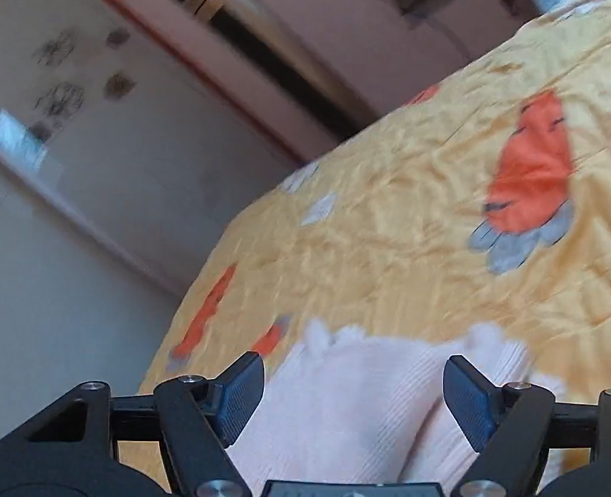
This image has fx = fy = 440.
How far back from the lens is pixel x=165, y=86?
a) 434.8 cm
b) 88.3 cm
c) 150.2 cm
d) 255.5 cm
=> c) 150.2 cm
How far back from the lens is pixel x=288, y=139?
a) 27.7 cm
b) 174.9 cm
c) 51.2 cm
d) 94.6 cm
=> b) 174.9 cm
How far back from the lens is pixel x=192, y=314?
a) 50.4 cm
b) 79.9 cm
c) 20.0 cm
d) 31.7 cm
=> b) 79.9 cm
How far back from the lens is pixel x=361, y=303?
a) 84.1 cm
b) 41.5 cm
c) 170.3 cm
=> b) 41.5 cm
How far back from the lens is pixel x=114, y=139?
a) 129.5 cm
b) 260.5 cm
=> a) 129.5 cm
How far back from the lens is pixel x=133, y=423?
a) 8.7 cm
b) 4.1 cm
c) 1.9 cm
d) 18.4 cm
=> a) 8.7 cm
